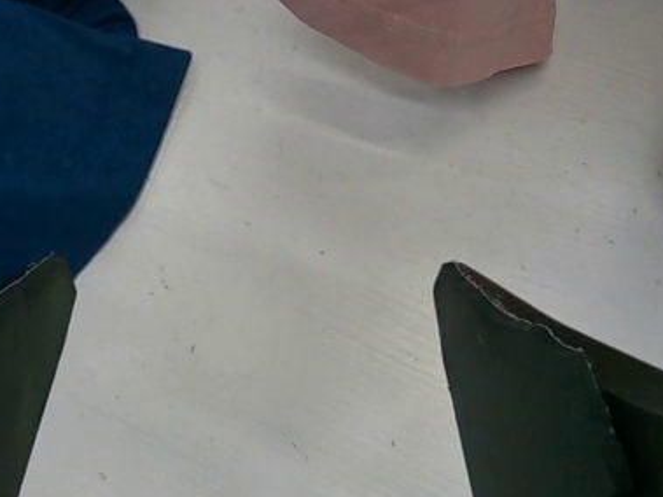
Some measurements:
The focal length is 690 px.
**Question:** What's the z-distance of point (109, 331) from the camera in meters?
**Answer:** 0.31 m

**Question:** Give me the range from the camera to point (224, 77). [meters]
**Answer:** 0.34 m

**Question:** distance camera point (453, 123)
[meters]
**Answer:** 0.32 m

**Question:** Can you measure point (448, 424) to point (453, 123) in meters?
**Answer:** 0.13 m

